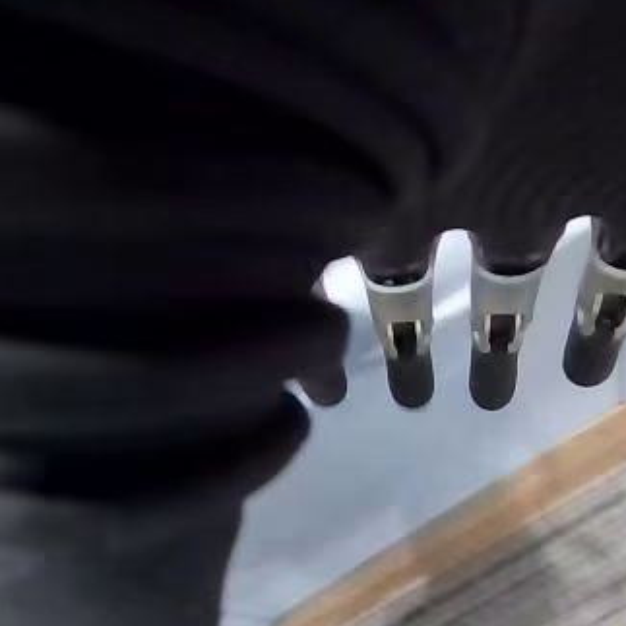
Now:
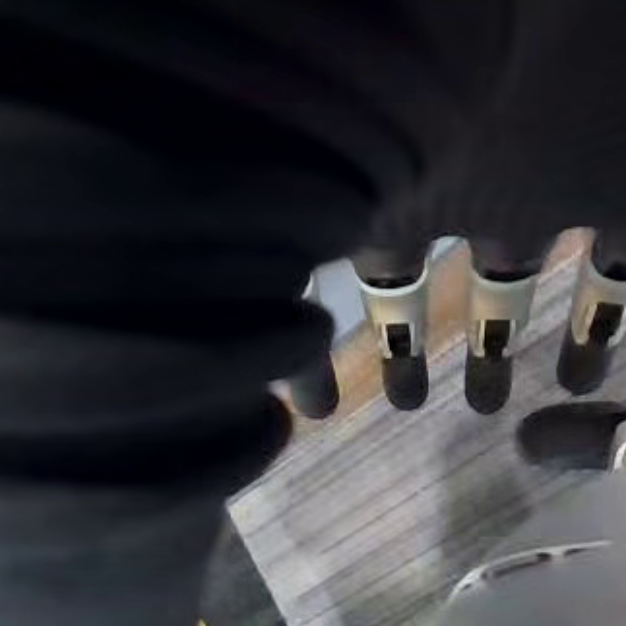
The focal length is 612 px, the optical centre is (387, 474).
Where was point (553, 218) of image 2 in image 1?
on the gripper
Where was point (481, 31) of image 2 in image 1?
on the gripper
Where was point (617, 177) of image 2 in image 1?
on the gripper
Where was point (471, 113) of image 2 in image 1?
on the gripper
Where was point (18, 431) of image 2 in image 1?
on the gripper
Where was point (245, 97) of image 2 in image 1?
on the gripper
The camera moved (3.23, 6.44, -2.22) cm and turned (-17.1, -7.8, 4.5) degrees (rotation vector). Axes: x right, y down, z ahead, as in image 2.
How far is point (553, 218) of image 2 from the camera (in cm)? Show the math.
Match in image 1: it moves with the camera, so can't triangulate
Estimated depth ≈ 9.1 cm
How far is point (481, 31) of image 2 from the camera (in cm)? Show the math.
Match in image 1: it moves with the camera, so can't triangulate
Estimated depth ≈ 5.5 cm
